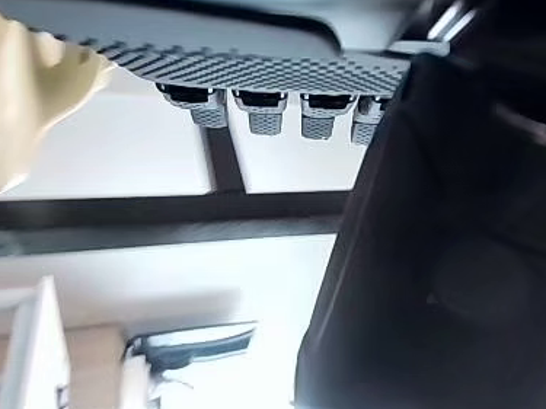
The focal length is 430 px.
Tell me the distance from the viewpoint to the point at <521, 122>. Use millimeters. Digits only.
44
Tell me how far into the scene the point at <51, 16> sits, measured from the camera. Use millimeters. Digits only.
59
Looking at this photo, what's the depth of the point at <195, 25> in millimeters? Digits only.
56
